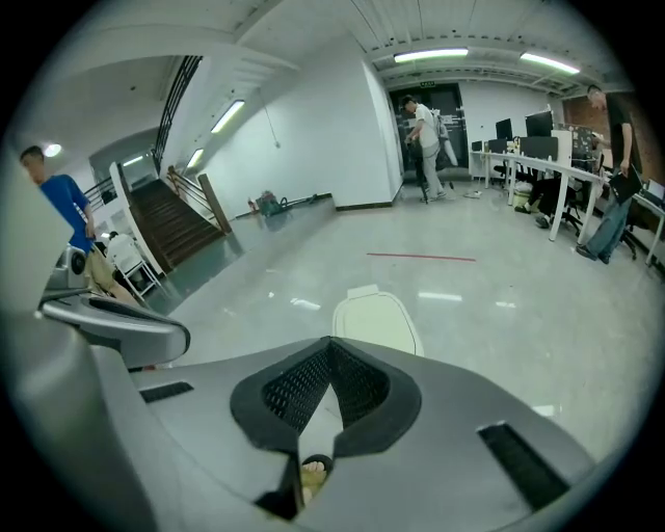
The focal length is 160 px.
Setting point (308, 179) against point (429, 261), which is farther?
point (308, 179)

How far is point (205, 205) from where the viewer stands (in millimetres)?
3035

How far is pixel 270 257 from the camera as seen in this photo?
169.8 centimetres

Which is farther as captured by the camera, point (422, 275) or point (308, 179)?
point (308, 179)

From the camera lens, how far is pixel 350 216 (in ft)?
7.945

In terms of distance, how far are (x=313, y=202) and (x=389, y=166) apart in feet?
4.750

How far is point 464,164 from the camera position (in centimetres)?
294.8

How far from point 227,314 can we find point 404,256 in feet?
5.149

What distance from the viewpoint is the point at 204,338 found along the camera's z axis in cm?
96.9

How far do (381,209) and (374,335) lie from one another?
2.358 meters

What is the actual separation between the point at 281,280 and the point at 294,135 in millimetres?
2606

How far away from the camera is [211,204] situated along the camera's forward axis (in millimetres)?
2468

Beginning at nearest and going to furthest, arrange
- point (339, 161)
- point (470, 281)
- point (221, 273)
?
point (470, 281)
point (221, 273)
point (339, 161)

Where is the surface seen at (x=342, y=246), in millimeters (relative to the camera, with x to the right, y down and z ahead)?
(102, -184, 1639)

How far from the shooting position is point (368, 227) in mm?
1908

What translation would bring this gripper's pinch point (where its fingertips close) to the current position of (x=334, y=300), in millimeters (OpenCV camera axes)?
(16, 190, 918)

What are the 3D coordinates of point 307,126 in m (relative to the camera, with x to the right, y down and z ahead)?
(-0.430, -2.316, 2.119)

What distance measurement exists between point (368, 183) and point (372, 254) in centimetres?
152.4

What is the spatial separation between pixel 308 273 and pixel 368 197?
1780mm

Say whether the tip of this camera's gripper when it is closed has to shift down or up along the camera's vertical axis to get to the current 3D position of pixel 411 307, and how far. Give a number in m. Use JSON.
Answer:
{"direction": "down", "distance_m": 0.190}

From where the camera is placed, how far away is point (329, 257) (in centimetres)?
152.1

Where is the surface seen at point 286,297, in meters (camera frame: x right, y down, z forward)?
(-0.358, 0.258, 1.171)

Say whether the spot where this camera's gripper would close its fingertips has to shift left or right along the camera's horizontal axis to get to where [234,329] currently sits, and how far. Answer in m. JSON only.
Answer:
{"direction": "left", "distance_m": 0.714}

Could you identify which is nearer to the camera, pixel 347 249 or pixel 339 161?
pixel 347 249

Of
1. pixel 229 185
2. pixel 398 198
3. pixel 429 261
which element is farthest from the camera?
pixel 229 185

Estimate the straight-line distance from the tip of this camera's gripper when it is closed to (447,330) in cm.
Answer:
82.3

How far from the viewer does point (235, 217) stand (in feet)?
14.808
